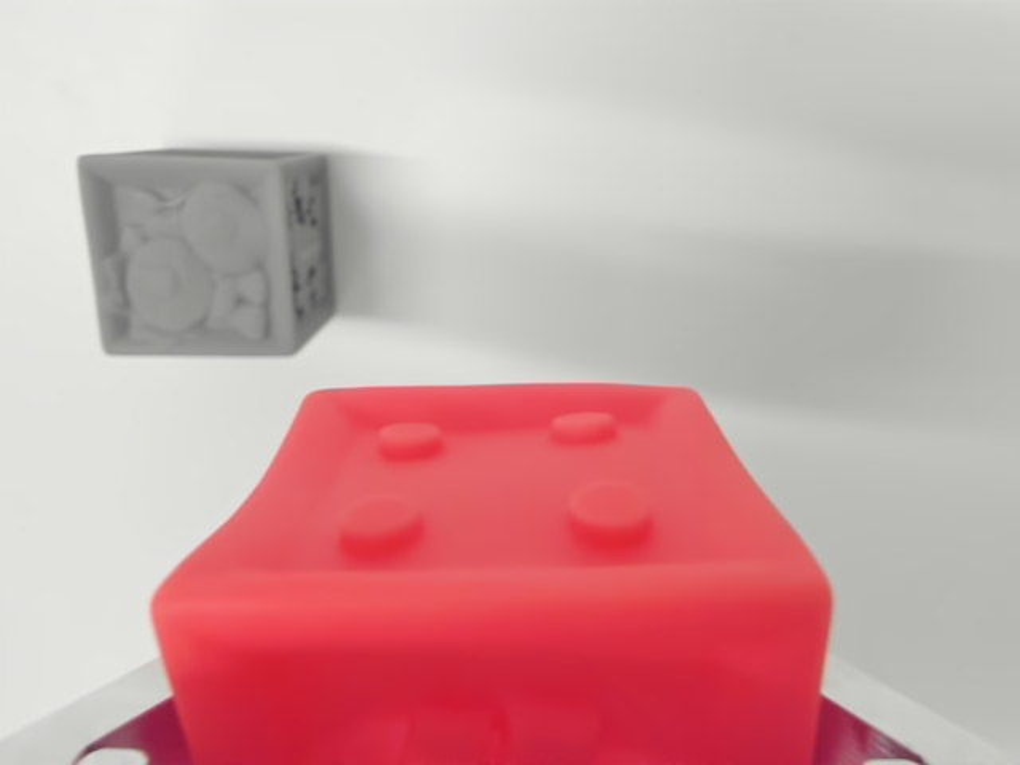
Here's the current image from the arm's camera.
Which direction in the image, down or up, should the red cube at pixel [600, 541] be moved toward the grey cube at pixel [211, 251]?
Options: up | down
up
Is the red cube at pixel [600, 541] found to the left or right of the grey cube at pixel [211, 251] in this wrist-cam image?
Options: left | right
right
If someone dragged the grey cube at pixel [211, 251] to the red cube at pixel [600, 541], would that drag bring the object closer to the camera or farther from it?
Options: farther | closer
closer
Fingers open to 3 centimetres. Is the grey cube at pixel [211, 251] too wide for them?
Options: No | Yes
Yes
